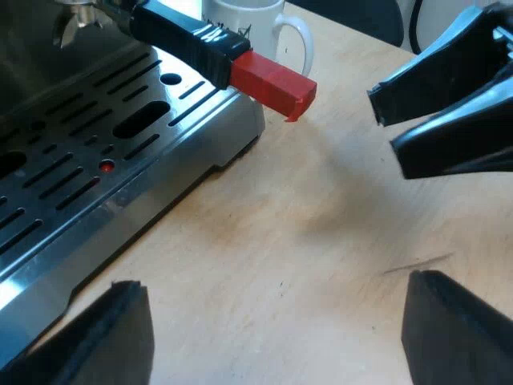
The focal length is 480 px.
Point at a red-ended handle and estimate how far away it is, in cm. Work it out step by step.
Pixel: (268, 80)
Edges: (233, 60), (309, 106)
Span in the image = sqrt((309 - 233)^2 + (106 - 60)^2) = 89 px
Actual span ≈ 4.9 cm
Depth = focal length * actual span / span in the image = 480 * 4.9 / 89 = 26.4 cm
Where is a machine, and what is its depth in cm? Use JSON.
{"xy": [119, 160], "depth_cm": 35.0}
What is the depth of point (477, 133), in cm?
20.5
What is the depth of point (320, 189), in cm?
43.7
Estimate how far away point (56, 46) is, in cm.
37.6
